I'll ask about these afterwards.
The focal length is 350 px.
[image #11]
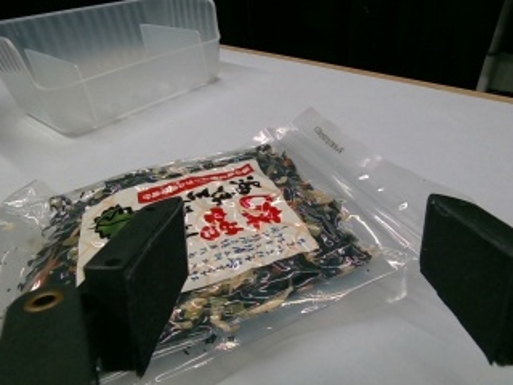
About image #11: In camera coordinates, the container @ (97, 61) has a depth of 460 mm.
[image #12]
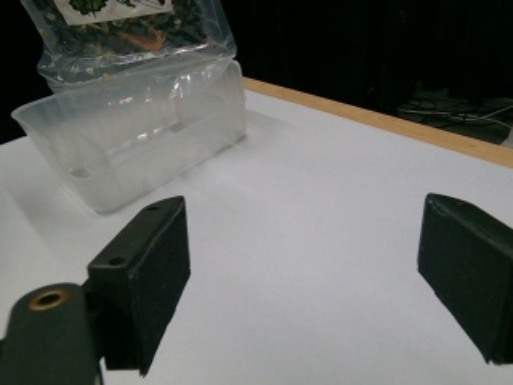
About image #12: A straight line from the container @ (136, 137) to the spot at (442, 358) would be 433 mm long.
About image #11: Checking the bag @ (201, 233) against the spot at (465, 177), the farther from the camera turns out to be the spot at (465, 177).
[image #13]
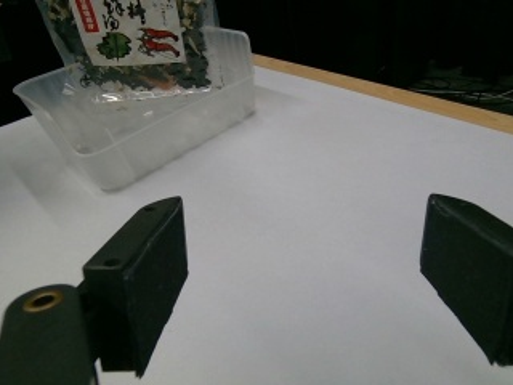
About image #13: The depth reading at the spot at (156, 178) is 367 mm.
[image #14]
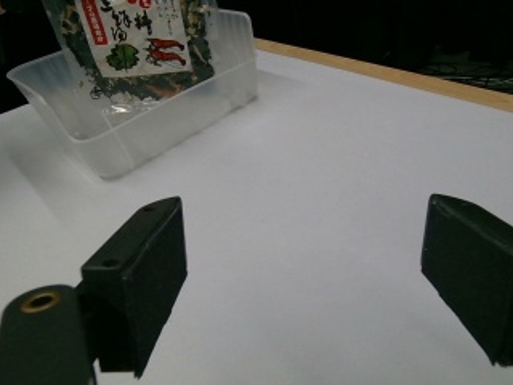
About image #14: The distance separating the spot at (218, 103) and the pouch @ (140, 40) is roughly 102 mm.
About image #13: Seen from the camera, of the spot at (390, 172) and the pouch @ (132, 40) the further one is the pouch @ (132, 40).
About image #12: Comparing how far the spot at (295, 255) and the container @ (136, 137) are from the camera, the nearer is the spot at (295, 255).
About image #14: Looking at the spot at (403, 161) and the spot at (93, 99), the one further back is the spot at (93, 99).
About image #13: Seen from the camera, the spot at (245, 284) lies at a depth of 247 mm.
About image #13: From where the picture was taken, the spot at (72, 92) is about 403 mm away.
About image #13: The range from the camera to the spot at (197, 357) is 212 mm.
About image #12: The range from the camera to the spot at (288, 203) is 343 mm.
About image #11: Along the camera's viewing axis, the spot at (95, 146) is 333 mm out.
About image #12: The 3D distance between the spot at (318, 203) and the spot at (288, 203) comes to 28 mm.
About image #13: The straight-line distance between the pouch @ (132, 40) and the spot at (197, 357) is 312 mm.
